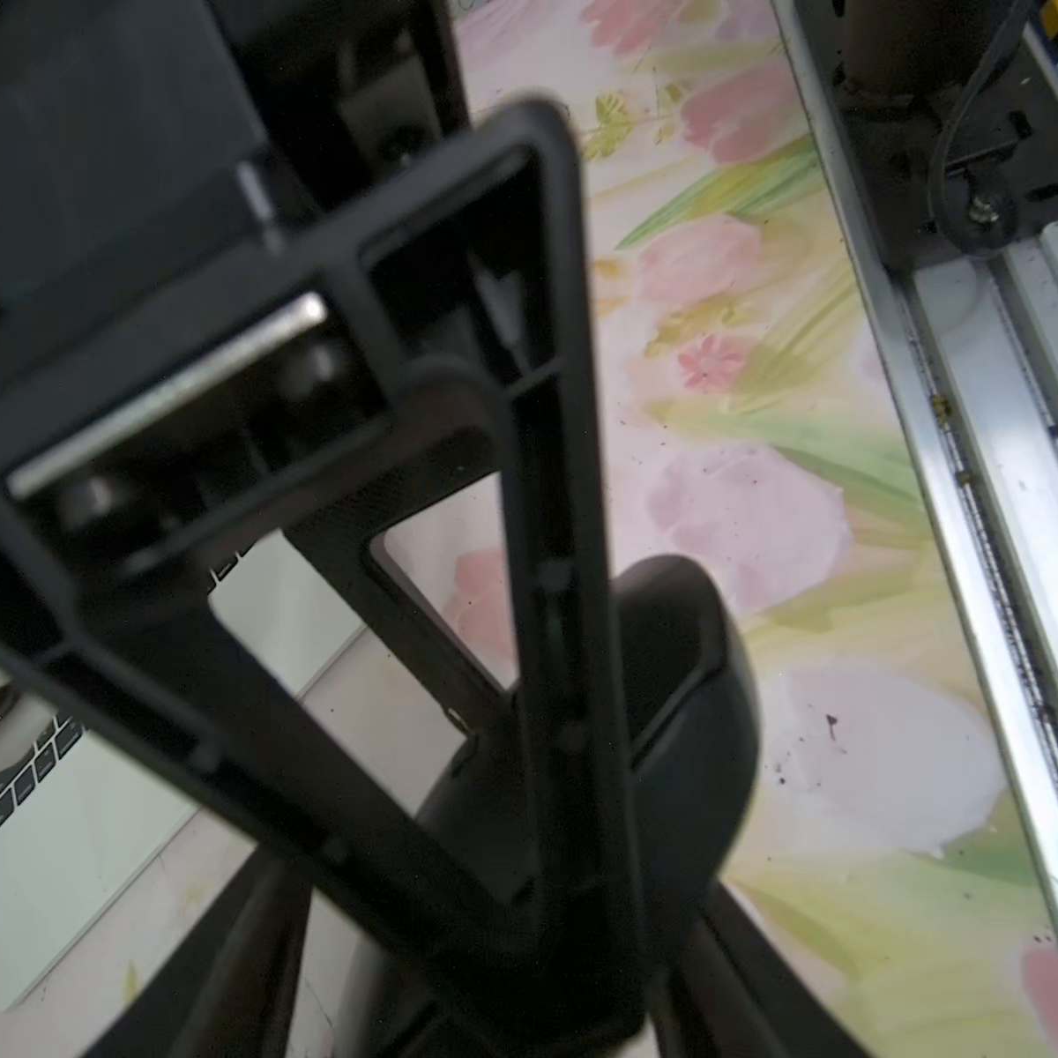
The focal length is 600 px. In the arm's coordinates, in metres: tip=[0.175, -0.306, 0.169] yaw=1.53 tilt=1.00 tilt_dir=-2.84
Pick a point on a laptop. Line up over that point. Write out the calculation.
Laptop: at (79, 817)
Spot straight below the gripper: (670, 833)
Offset right in the image ≈ -0.326 m
Offset up in the image ≈ 0.007 m
Image right, in the arm's axes = (cos(yaw), sin(yaw)) = (cos(1.53), sin(1.53)) = (0.041, 0.999)
Image up, in the arm's axes = (-sin(yaw), cos(yaw)) = (-0.999, 0.041)
Move = offset right · image right + offset up · image up = -0.326 · (0.041, 0.999) + 0.007 · (-0.999, 0.041) = (-0.020, -0.325) m
Target = tip + move = (0.175, -0.306) + (-0.020, -0.325) = (0.155, -0.631) m
Distance to move = √((-0.020)² + (-0.325)²) = 0.326 m
Lined up before the move (within 0.02 m)? 0.326 ≥ 0.02, so no
